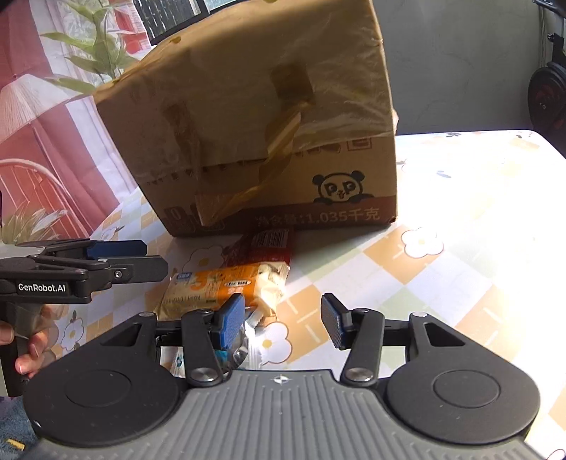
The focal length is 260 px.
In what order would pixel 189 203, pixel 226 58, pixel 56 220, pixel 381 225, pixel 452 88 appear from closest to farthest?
pixel 226 58 < pixel 381 225 < pixel 189 203 < pixel 56 220 < pixel 452 88

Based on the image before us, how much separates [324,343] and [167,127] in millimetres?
237

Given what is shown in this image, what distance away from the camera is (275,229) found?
0.281 metres

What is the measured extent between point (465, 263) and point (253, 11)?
0.857ft

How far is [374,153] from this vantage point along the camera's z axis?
0.670 feet

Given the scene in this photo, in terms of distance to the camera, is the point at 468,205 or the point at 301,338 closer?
the point at 301,338

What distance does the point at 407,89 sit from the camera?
1171 mm

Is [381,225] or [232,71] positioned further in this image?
[381,225]

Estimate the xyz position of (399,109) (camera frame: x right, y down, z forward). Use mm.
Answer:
(671, -699, 1267)

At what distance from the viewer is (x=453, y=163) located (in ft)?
0.962

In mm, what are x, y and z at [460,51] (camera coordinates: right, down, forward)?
(974, -985, 919)

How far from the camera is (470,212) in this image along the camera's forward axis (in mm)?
224

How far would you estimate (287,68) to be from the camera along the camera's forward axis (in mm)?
168

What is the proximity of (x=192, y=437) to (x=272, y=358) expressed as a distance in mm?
160

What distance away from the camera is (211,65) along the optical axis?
0.573ft

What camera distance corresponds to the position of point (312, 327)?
19.7 cm

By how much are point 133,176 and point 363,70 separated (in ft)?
0.909

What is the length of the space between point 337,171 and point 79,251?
0.822 ft

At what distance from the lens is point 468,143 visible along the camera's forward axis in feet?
1.053

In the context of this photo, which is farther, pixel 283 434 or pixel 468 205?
pixel 468 205

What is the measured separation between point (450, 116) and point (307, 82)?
153.4 centimetres

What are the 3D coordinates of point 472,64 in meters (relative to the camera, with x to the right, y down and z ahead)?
(1.068, -0.942, 0.940)

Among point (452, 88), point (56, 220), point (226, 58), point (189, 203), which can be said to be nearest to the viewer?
point (226, 58)
